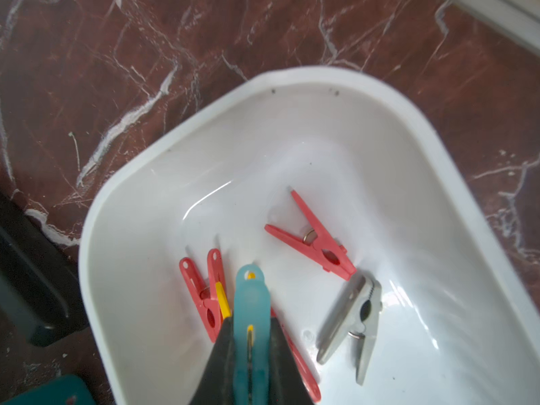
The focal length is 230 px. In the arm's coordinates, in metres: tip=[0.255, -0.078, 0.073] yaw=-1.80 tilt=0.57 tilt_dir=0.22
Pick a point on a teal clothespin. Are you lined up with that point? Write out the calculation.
Teal clothespin: at (252, 304)
Spot straight below the gripper: (250, 329)
Gap right in the picture ≈ 0.004 m
Gap up in the picture ≈ 0.016 m
Picture right, in the arm's axes = (cos(yaw), sin(yaw)) = (cos(-1.80), sin(-1.80)) = (-0.227, -0.974)
Picture up, in the arm's axes = (-sin(yaw), cos(yaw)) = (0.974, -0.227)
Move = gap right × picture right + gap up × picture up = 0.004 × (-0.227, -0.974) + 0.016 × (0.974, -0.227) = (0.015, -0.008) m
Target = tip + move = (0.255, -0.078) + (0.015, -0.008) = (0.270, -0.086) m
Length of the move = √(0.015² + (-0.008)²) = 0.017 m
Lined up (within 0.02 m)? 0.017 < 0.02, so yes
